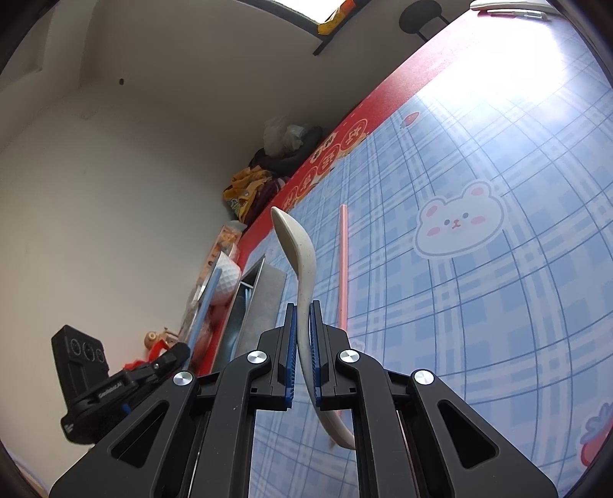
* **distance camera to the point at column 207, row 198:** 1106 millimetres.
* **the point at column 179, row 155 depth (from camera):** 1100 millimetres.
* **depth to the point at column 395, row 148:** 225 millimetres.
